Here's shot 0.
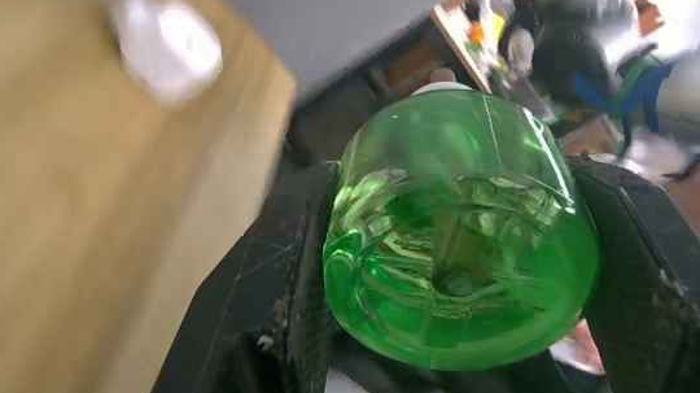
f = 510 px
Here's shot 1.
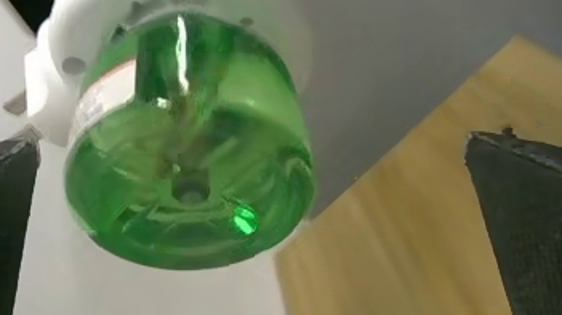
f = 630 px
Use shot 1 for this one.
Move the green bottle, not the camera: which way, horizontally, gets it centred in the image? Right
